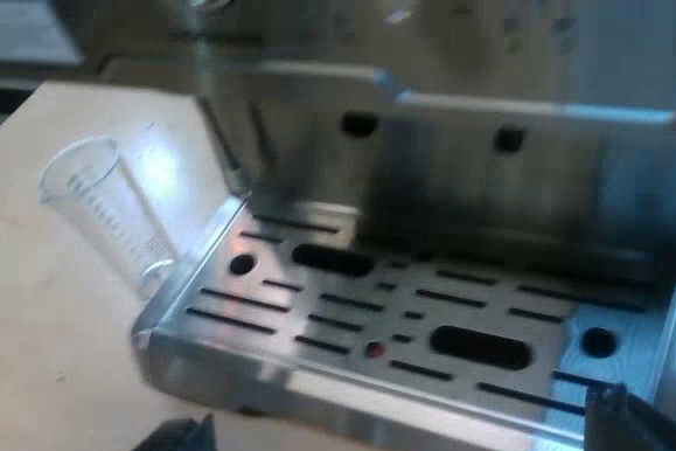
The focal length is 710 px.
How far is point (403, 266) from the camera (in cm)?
41.6
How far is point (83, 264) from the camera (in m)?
0.57
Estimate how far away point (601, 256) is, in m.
0.39
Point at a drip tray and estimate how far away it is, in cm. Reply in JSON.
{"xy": [460, 362], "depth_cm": 36.6}
